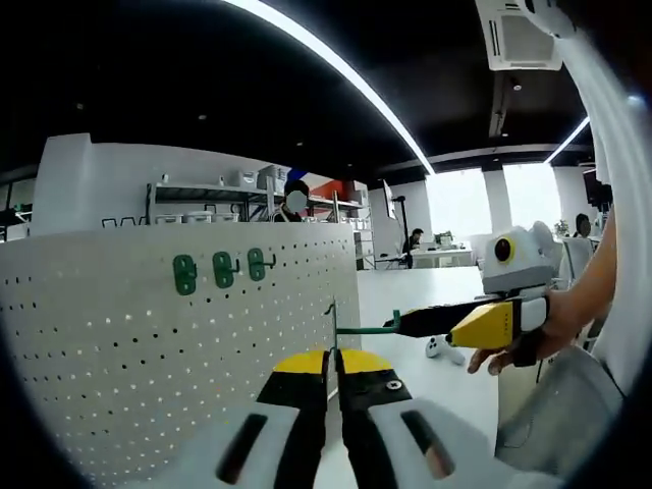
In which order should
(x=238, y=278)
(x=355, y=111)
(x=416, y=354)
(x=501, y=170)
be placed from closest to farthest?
(x=238, y=278)
(x=416, y=354)
(x=355, y=111)
(x=501, y=170)

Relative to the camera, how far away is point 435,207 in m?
5.054

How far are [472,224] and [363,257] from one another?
3.026 metres

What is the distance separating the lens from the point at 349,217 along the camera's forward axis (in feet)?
15.173

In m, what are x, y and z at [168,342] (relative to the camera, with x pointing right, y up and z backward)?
(-0.175, -0.102, -0.170)

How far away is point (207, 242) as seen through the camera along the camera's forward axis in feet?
0.737

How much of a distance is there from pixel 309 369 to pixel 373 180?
5.889 meters

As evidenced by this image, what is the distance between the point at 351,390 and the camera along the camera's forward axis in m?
0.064

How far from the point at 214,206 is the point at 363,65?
2.659 m

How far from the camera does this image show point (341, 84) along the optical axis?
2022 mm

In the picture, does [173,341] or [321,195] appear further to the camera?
[321,195]

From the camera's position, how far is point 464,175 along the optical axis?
4625 mm

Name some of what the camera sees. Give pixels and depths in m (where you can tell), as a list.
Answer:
- white table (408, 295): 1.108 m
- white perforated mounting plate (153, 336): 0.157 m
- green hook assembly (356, 330)

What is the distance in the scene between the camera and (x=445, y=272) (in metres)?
1.549

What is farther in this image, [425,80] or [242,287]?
[425,80]

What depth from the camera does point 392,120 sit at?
8.168ft

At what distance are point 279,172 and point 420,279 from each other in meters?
2.480

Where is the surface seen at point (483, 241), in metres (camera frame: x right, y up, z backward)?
(3.916, 0.176, -4.446)
